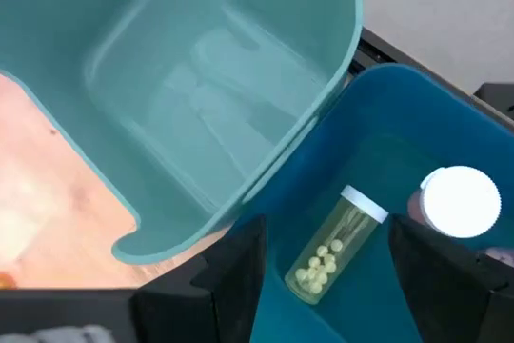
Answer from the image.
Would nudging the camera leftward bring the slim bottle at x=356, y=215 closer to the middle of the view?
Answer: No
Which half of the picture would contain the slim bottle at x=356, y=215, left or right, after a flip that keeps the left and right edges where they are?
Answer: Right
